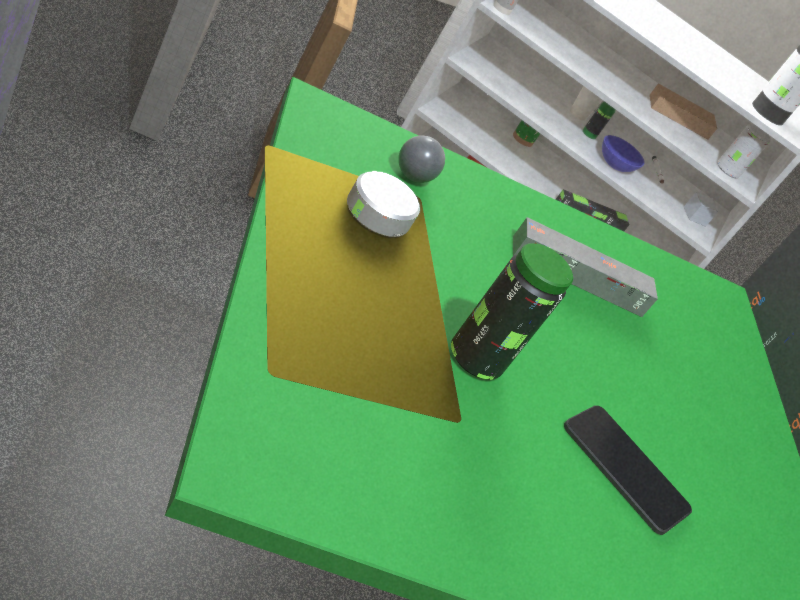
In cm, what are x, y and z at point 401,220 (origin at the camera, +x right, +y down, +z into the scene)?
(0.2, -9.4, 122.6)

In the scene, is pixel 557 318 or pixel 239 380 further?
pixel 557 318

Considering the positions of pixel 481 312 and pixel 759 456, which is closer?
pixel 481 312

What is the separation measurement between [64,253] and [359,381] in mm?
1433

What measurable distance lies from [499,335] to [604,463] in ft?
0.603

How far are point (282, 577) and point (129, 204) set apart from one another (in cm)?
101.7

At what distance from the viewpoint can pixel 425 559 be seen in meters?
0.923

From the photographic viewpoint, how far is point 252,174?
9.235ft

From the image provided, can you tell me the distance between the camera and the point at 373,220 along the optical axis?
1.223 meters

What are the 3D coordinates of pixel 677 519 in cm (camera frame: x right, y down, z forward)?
(29.7, 23.5, 111.4)

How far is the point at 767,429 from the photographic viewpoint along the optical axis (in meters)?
1.341

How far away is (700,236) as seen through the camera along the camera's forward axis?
261.2cm

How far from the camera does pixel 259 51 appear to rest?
3.293 meters

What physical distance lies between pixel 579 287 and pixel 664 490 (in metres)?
0.325

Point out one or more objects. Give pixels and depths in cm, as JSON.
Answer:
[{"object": "phone", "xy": [628, 469], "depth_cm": 113.4}, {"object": "can", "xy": [383, 204], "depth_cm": 122.4}]

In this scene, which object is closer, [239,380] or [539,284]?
[239,380]

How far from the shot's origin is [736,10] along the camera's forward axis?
4702mm

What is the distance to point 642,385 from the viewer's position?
50.29 inches
